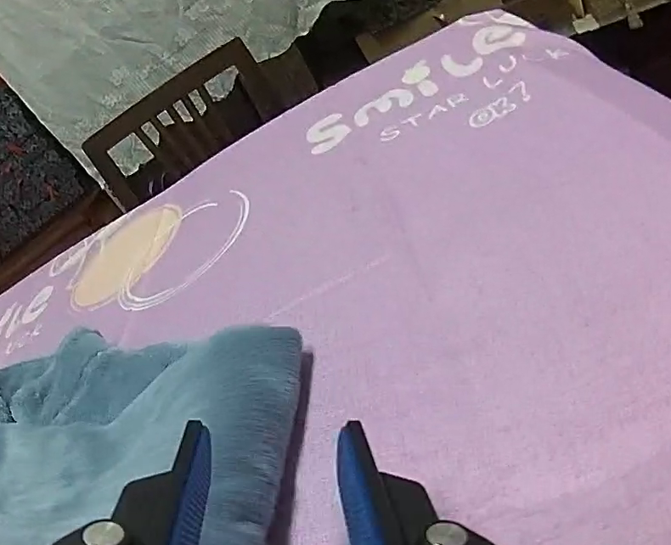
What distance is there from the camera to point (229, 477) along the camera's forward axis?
18.5 cm

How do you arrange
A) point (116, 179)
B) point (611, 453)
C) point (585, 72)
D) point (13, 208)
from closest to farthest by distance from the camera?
point (611, 453)
point (585, 72)
point (116, 179)
point (13, 208)

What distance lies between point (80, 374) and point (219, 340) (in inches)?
5.78

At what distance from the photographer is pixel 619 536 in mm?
127

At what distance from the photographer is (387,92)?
492 mm

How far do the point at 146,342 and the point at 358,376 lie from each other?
198 mm

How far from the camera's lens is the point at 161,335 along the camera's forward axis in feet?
1.20

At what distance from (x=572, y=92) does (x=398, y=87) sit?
7.62 inches

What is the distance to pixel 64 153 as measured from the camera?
1236 mm

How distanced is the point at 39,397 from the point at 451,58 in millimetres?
466

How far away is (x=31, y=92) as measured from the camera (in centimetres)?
96.5

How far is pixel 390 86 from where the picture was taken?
1.638ft

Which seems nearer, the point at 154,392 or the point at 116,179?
the point at 154,392

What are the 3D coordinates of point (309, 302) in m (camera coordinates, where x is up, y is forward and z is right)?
(-0.018, 0.305, -0.015)

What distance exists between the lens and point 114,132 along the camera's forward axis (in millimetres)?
843

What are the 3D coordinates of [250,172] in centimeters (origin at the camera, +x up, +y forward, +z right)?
(10.0, 51.1, -8.3)

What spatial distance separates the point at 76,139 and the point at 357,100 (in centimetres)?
80.0

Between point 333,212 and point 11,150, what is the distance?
1244 mm

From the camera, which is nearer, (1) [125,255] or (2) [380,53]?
(1) [125,255]

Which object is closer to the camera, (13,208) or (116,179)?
(116,179)

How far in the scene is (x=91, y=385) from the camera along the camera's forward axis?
0.31 meters

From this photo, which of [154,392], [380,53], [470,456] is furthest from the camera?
[380,53]

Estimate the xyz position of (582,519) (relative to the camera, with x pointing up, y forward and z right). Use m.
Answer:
(-0.075, 0.139, 0.080)
